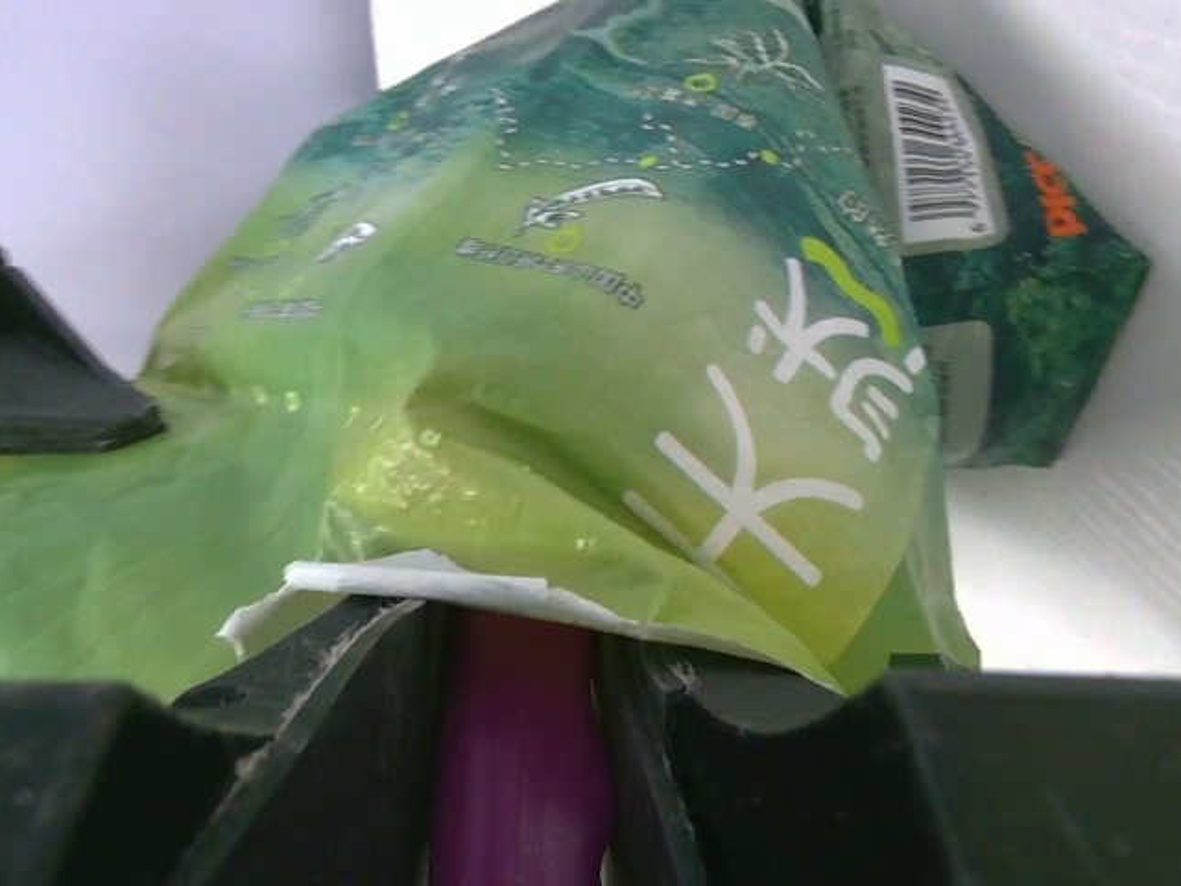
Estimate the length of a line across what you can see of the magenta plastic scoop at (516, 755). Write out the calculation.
Actual size ~ 2.0 cm
Edges: (441, 747), (608, 766)
Size in pixels = sqrt((608 - 441)**2 + (766 - 747)**2) = 168 px
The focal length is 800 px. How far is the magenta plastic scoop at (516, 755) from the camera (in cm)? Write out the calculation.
Depth = focal length * actual size / size in pixels = 800 * 2.0 / 168 = 9.5 cm
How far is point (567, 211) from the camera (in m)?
0.130
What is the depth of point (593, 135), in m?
0.140
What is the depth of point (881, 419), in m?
0.120
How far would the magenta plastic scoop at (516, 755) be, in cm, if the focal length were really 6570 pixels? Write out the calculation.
Depth = focal length * actual size / size in pixels = 6570 * 2.0 / 168 = 78.2 cm
